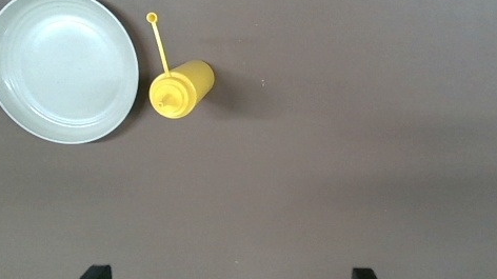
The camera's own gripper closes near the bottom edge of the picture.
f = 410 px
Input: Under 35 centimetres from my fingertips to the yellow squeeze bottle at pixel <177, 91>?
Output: Yep
